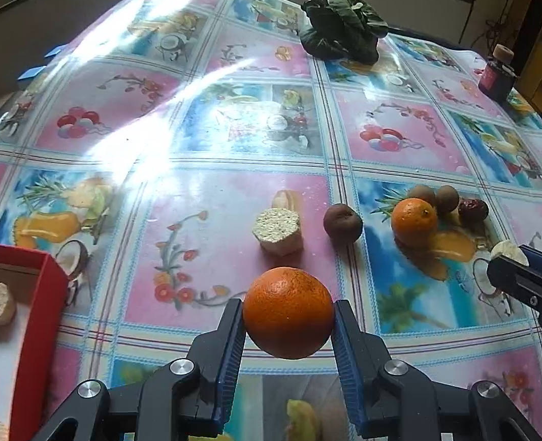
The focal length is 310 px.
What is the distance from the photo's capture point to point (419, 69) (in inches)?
16.00

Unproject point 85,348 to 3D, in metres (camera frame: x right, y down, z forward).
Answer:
(-0.108, 0.071, 0.146)

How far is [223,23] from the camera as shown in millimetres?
383

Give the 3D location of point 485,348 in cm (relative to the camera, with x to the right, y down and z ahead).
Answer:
(13.8, 8.2, 15.5)

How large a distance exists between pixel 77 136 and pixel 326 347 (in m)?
0.28

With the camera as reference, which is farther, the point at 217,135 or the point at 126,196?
the point at 217,135

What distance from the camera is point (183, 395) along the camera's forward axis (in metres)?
0.07

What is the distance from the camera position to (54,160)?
23.4 centimetres

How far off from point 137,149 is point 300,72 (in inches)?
8.45

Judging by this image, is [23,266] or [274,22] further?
[274,22]

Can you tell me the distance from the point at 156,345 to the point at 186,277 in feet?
0.15

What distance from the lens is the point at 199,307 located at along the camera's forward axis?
16.9 centimetres

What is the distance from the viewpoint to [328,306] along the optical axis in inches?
4.22

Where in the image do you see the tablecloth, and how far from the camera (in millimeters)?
(208, 188), 224 millimeters

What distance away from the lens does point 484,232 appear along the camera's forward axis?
215 millimetres

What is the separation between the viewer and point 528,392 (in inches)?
5.19

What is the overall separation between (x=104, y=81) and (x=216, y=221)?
0.22 meters

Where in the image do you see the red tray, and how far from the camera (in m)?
[57,283], 0.151 m

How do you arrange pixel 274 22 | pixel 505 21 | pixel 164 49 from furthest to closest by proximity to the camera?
1. pixel 505 21
2. pixel 274 22
3. pixel 164 49
